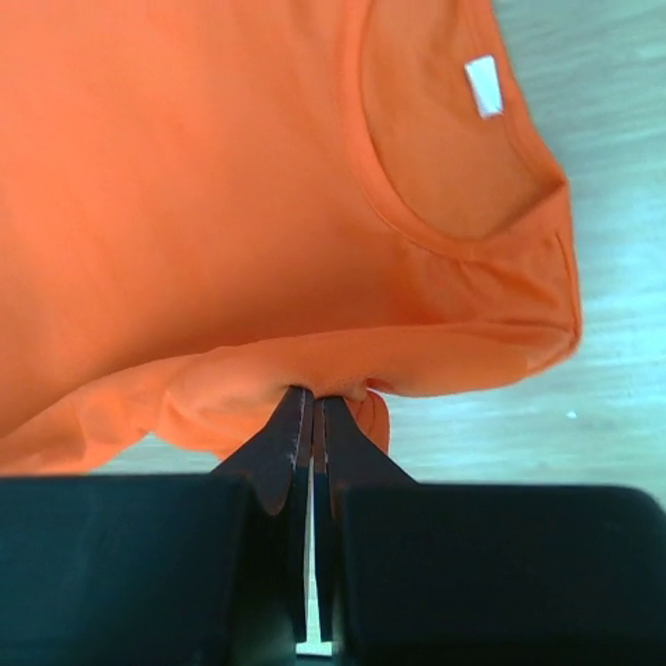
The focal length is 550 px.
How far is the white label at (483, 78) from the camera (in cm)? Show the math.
Real span: about 2.7 cm
Edges: (477, 58), (495, 113)
Apparent span = sqrt((495 - 477)^2 + (113 - 58)^2) = 58 px
Distance from the camera = focal length * real span / apparent span = 550 * 2.7 / 58 = 25.6 cm
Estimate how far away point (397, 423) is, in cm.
31.6
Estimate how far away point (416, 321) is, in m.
0.295
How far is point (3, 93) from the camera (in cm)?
33.5
